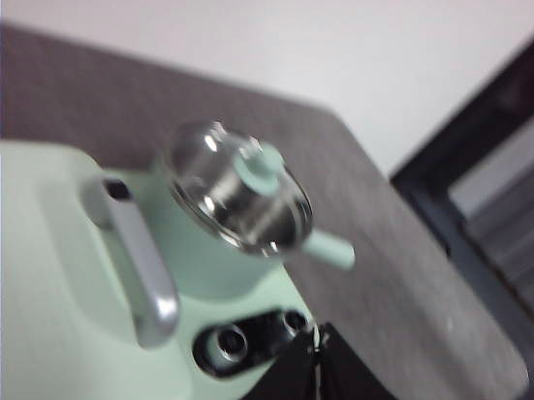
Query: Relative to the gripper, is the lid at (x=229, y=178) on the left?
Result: yes
